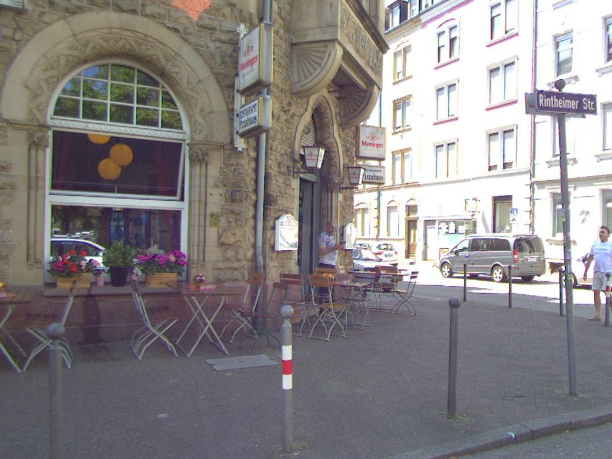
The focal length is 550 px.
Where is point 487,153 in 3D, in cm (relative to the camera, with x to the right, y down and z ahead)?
(980, -392, 2933)

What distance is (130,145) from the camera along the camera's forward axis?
41.1 feet

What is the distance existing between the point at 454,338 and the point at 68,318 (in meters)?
5.21

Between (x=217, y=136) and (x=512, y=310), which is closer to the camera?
(x=217, y=136)

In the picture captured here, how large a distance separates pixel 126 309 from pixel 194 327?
0.92 m

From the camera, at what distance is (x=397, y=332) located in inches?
326

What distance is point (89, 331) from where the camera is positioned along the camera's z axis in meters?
7.13

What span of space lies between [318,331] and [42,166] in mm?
4319

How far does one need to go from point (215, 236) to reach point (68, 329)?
2189 mm

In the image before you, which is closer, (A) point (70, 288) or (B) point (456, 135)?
(A) point (70, 288)

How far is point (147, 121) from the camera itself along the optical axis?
7.90 m

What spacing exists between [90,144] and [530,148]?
21.5 meters

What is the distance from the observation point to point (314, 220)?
11.4 metres

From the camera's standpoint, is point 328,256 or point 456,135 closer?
point 328,256

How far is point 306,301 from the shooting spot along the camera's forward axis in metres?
9.10

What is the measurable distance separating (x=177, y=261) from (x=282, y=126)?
105 inches

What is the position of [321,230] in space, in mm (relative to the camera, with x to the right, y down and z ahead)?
(290, 28, 9887)

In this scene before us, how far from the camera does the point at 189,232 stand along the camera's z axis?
787cm

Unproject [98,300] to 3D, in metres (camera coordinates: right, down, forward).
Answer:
(-2.63, 0.87, 7.19)

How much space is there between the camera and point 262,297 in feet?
27.3

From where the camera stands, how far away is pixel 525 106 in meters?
5.24

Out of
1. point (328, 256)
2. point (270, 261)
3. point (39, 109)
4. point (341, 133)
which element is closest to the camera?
point (39, 109)

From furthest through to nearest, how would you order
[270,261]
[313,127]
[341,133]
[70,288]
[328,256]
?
[341,133] > [313,127] > [328,256] > [270,261] > [70,288]
